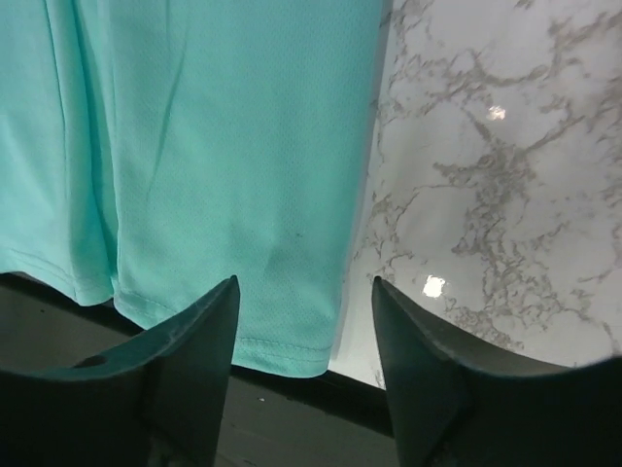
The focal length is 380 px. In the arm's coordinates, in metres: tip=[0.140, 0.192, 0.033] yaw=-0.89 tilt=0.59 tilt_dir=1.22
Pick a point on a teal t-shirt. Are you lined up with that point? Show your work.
Teal t-shirt: pixel (182, 138)
Spot straight below the gripper: (320, 263)
Offset right in the image ≈ -0.066 m
Offset up in the image ≈ 0.052 m
Image right, in the arm's axes = (cos(yaw), sin(yaw)) = (cos(-0.89), sin(-0.89)) = (0.629, -0.777)
Image up, in the arm's axes = (-sin(yaw), cos(yaw)) = (0.777, 0.629)
Move = offset right × image right + offset up × image up = -0.066 × (0.629, -0.777) + 0.052 × (0.777, 0.629) = (-0.001, 0.084) m
Goal = tip + move = (0.140, 0.192) + (-0.001, 0.084) = (0.139, 0.276) m
Distance to move = √((-0.001)² + 0.084²) = 0.084 m
Lined up (within 0.02 m)? 0.084 ≥ 0.02, so no
